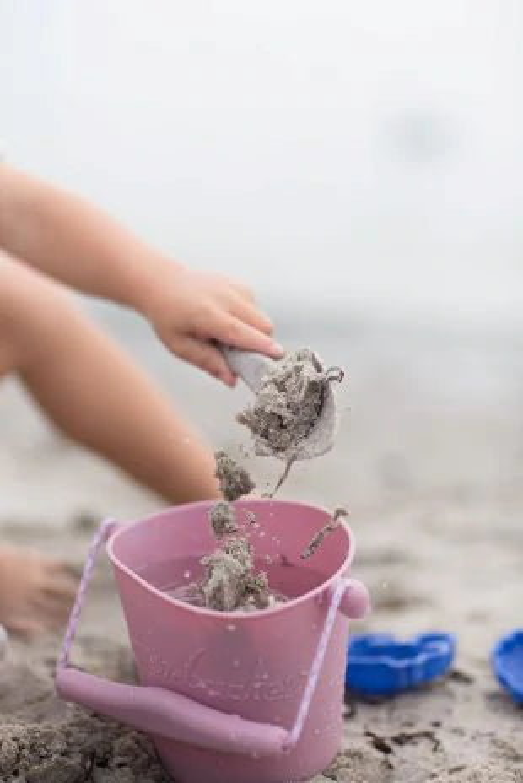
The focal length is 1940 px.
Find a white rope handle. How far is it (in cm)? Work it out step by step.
Location: (316, 667)
Edge pixels: (289, 750), (343, 579)
Span in the image = sqrt((343 - 289)^2 + (750 - 579)^2) = 179 px
Real span ≈ 10.1 cm
Depth = focal length * real span / span in the image = 1940 * 10.1 / 179 = 109.5 cm
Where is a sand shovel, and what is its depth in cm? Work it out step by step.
Location: (326, 414)
Edge pixels: (220, 346), (333, 444)
Span in the image = sqrt((333 - 220)^2 + (444 - 346)^2) = 150 px
Real span ≈ 9.1 cm
Depth = focal length * real span / span in the image = 1940 * 9.1 / 150 = 117.7 cm
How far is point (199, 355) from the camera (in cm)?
130.3
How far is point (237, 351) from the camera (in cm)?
127.4
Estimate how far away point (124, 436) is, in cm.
145.1
